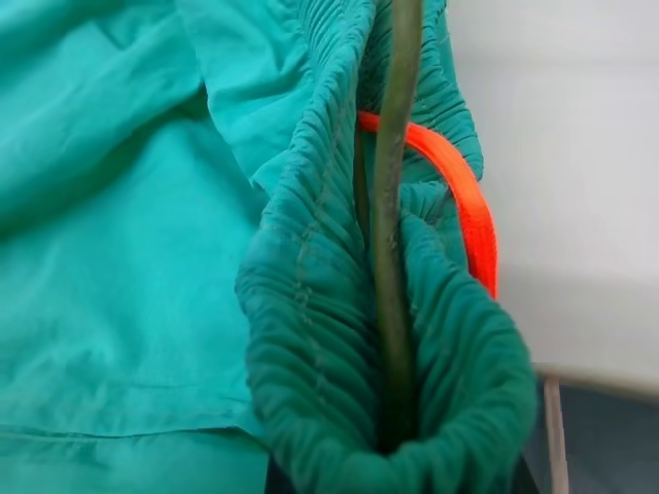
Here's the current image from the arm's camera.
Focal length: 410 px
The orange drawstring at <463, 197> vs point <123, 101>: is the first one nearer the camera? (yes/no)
yes
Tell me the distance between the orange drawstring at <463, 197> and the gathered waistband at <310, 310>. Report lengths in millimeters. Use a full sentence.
The orange drawstring at <463, 197> and the gathered waistband at <310, 310> sit about 39 millimeters from each other.
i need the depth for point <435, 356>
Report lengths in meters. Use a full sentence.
Relative to the camera, point <435, 356> sits at a depth of 0.070 meters.
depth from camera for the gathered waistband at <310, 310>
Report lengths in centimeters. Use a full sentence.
In camera coordinates, the gathered waistband at <310, 310> has a depth of 7.2 centimeters.
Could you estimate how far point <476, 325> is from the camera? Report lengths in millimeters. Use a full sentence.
Point <476, 325> lies at roughly 67 millimeters from the camera.
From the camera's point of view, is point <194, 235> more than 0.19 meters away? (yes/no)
no
